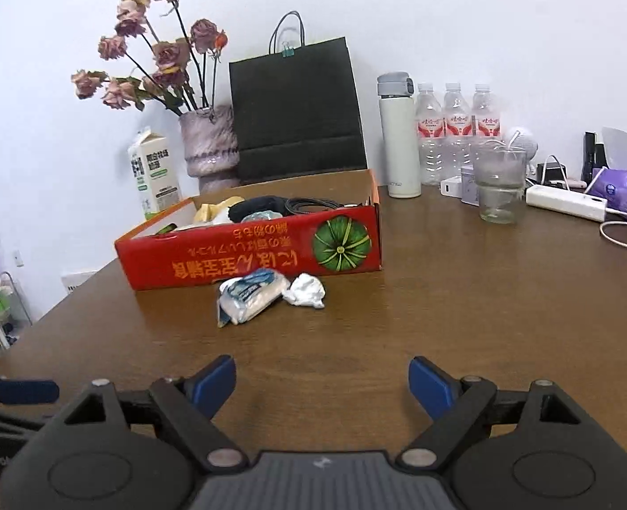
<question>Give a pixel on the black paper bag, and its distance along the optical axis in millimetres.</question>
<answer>[298, 118], 610 millimetres</answer>
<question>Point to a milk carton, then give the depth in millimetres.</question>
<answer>[156, 176], 620 millimetres</answer>
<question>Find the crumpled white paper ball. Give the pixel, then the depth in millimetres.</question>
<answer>[306, 291], 291 millimetres</answer>
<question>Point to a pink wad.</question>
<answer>Not in the image</answer>
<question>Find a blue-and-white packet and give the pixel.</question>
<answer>[251, 296]</answer>
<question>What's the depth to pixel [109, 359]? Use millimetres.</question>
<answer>260 millimetres</answer>
